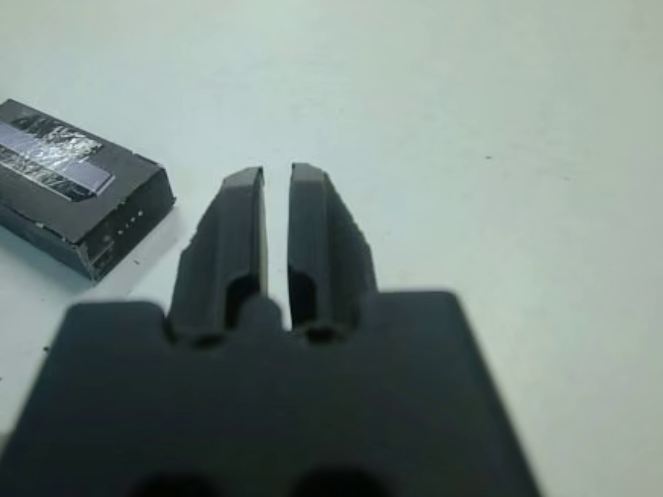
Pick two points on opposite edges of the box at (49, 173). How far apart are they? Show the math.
Real size ~ 5.8 cm
Edge pixels: (14, 231), (77, 128)
Size in pixels = sqrt((77 - 14)**2 + (231 - 128)**2) = 121 px
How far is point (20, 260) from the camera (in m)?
0.20
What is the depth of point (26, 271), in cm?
19.7
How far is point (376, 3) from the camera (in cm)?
37.4
